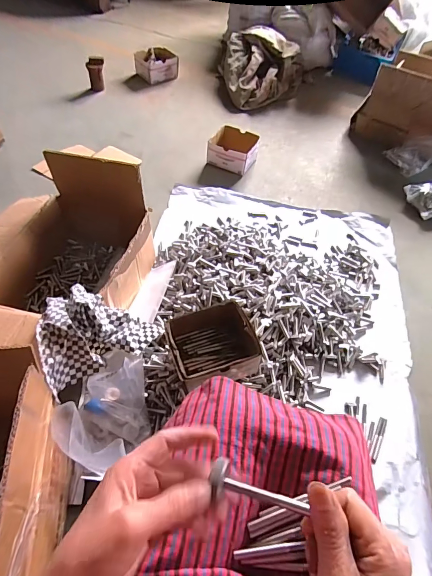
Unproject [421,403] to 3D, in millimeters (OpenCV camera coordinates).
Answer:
(486, 273, 834)

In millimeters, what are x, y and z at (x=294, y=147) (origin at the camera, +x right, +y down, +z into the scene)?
(313, -559, 1402)

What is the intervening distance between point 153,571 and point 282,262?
2.514 feet

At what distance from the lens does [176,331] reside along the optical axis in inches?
28.25

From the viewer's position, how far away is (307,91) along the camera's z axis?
5.527 ft

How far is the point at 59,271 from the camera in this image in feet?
2.883

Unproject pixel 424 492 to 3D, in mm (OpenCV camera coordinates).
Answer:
(401, 393, 677)

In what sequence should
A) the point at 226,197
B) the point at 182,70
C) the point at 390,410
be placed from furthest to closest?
the point at 182,70
the point at 226,197
the point at 390,410

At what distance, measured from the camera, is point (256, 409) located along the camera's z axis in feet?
1.242

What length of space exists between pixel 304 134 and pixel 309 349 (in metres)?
1.025

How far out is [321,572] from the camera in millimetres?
222

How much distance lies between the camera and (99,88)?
5.109 ft

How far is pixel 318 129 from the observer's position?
1.515 m

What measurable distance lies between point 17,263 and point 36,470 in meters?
0.479

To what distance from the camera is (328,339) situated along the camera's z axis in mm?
833

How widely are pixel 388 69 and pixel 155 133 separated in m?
0.908

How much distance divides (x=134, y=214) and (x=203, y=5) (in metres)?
2.127

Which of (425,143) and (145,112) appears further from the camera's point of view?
(145,112)

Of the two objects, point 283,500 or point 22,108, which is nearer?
point 283,500

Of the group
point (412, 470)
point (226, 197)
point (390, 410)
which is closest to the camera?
point (412, 470)

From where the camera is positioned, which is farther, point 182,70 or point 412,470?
point 182,70

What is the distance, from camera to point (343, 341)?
0.854m

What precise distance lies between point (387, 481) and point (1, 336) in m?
0.770
